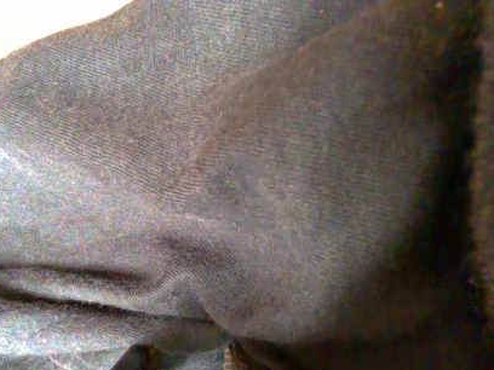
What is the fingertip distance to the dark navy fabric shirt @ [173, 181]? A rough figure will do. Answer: That's about 4 cm.
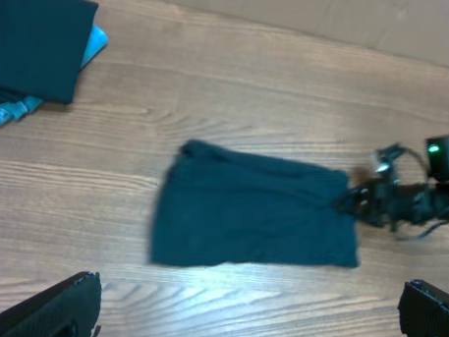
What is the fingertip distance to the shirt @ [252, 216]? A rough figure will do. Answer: That's about 42 cm.
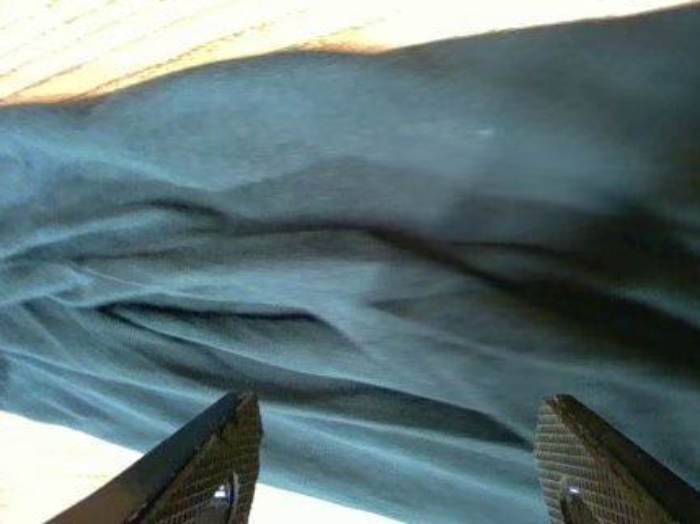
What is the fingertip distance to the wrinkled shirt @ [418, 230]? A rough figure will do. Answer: That's about 7 cm.
